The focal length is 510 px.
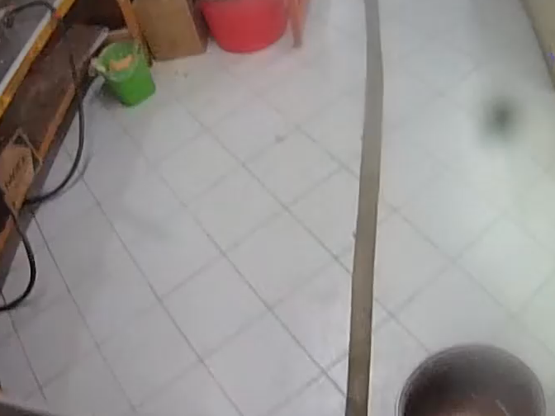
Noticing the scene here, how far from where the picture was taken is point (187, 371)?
5.562 feet

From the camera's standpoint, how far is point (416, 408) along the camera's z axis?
782mm

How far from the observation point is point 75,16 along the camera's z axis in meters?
2.714

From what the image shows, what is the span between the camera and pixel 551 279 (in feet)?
5.419

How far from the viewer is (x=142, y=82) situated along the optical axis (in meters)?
2.533

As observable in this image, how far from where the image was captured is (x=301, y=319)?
5.662 ft
